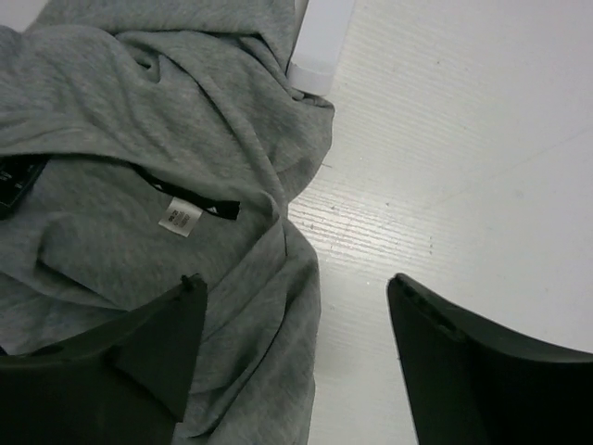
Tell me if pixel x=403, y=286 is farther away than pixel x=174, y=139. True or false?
False.

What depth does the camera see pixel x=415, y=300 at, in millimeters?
114

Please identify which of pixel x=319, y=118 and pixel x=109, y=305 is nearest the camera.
pixel x=109, y=305

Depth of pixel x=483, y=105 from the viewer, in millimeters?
267

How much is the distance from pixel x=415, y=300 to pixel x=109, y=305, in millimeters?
136

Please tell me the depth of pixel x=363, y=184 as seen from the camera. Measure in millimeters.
254

